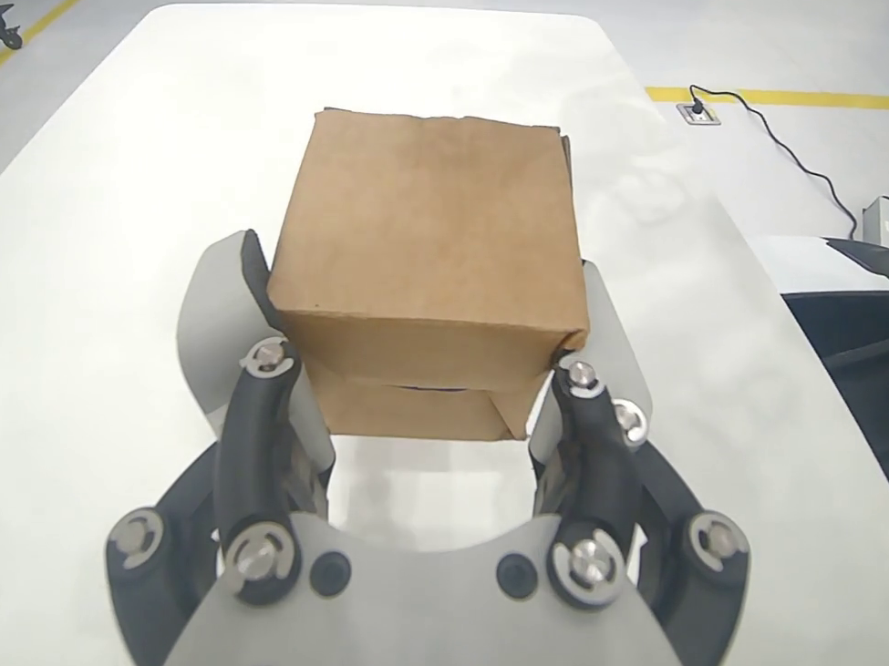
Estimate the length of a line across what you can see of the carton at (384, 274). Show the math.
Actual size ≈ 7.2 cm
Endpoints: (271, 268), (582, 286)
Apparent size = √((582 - 271)² + (286 - 268)²) = 312 px
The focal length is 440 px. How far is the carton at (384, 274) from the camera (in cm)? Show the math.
Depth = focal length × actual size / apparent size = 440 × 7.2 / 312 = 10.2 cm
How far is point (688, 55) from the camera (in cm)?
180.0
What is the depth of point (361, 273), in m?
0.101
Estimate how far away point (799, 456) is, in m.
0.223
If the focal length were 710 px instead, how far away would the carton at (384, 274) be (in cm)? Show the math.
Depth = focal length × actual size / apparent size = 710 × 7.2 / 312 = 16.4 cm
